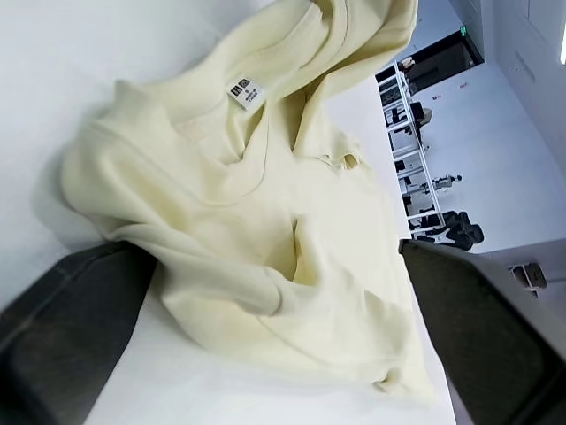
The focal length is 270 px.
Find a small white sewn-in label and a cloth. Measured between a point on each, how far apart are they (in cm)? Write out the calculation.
Small white sewn-in label: at (244, 92), depth ≈ 14.2 cm
Cloth: at (260, 210), depth ≈ 14.9 cm
Difference in the image plane ≈ 6.2 cm
Depth difference = 14.9 - 14.2 = 0.7 cm
Total distance = √(difference in the image plane² + depth difference²) = √(6.2² + 0.7²) = 6.2 cm
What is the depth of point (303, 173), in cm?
21.1
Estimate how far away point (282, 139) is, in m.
0.197
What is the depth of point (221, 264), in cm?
8.1
